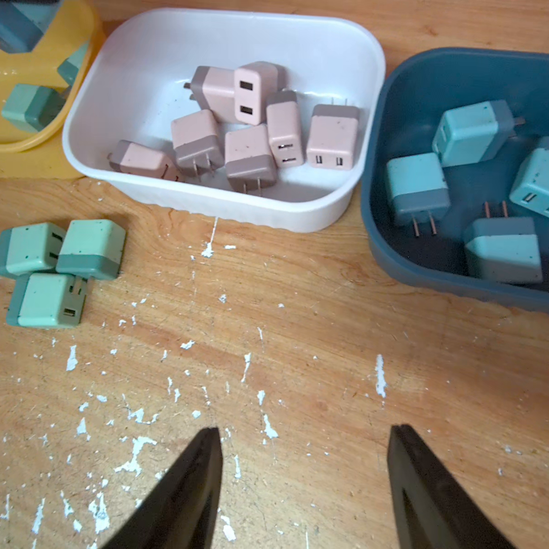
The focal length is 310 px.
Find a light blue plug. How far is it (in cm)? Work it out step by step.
Position in the image: (473, 132)
Opposite edges: (466, 106), (479, 161)
Apparent size = √((479 - 466)² + (161 - 106)²) = 57 px
Actual size ≈ 4.2 cm
Distance from the camera = focal length × actual size / apparent size = 310 × 4.2 / 57 = 22.8 cm
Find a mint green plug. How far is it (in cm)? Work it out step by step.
Position in the image: (34, 104)
Opposite edges: (19, 128), (44, 87)
Apparent size = √((44 - 19)² + (128 - 87)²) = 48 px
Actual size ≈ 4.7 cm
Distance from the camera = focal length × actual size / apparent size = 310 × 4.7 / 48 = 30.4 cm
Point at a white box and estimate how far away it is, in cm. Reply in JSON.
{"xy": [131, 98], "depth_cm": 30.1}
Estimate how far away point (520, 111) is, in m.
0.245
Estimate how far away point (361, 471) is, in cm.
21.2
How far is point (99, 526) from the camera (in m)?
0.221
